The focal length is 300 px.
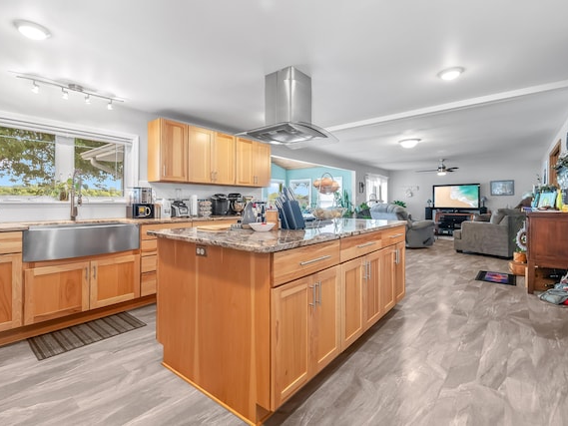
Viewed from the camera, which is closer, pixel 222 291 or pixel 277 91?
pixel 222 291

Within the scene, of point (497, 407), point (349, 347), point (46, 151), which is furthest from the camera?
point (46, 151)

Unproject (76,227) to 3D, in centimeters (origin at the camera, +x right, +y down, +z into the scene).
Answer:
(-191, 14, 282)

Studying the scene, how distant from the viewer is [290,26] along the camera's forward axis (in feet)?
6.92

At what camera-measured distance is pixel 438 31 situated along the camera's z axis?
2153 mm

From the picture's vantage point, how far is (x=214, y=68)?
2.77 metres

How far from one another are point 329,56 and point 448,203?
29.5 feet

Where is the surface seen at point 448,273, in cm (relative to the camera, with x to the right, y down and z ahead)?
(251, 92, 449)

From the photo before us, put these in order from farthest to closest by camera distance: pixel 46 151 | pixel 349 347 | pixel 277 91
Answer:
pixel 46 151 → pixel 277 91 → pixel 349 347

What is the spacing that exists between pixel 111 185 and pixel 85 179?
0.92 ft

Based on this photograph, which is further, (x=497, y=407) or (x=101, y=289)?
(x=101, y=289)

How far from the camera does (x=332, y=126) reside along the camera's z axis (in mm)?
4790

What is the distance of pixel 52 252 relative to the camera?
8.66 ft

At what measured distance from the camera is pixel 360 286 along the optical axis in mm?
2207

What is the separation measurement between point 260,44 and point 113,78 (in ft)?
5.17

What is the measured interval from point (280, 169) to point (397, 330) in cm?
861

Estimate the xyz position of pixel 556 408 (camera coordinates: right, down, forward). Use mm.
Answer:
(1460, 1047, 1569)

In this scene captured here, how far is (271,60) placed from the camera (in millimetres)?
2609

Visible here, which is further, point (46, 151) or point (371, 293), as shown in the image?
point (46, 151)

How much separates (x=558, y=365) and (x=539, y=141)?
5540 millimetres

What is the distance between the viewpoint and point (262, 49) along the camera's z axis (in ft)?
7.96

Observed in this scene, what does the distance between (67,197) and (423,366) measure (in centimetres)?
378

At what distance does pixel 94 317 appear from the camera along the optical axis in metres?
3.00
